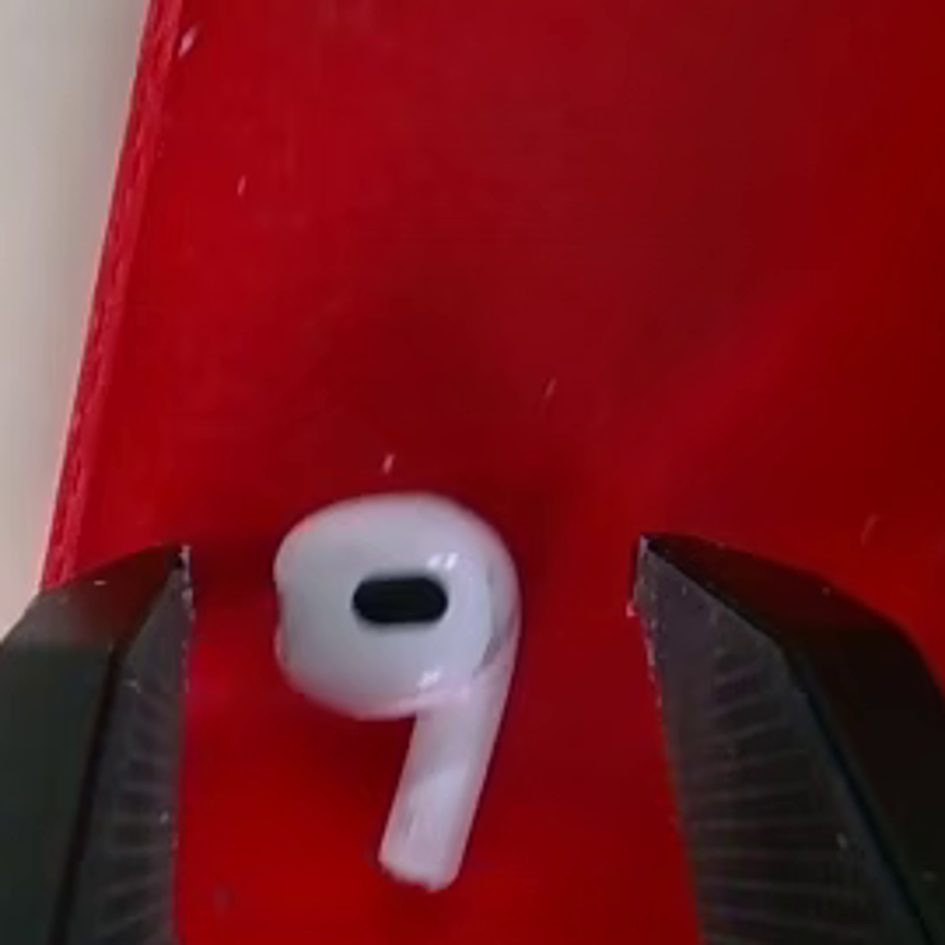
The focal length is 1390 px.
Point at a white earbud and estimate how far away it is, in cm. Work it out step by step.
Pixel: (397, 589)
Endpoints: (302, 691), (505, 691)
Size in pixels = 505 − 302 = 203 px
Physical size ≈ 1.6 cm
Distance = focal length × physical size ÷ size in pixels = 1390 × 1.6 ÷ 203 = 11.0 cm
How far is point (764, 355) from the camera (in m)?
0.11
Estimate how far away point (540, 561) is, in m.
0.11
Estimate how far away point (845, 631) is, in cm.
7.6
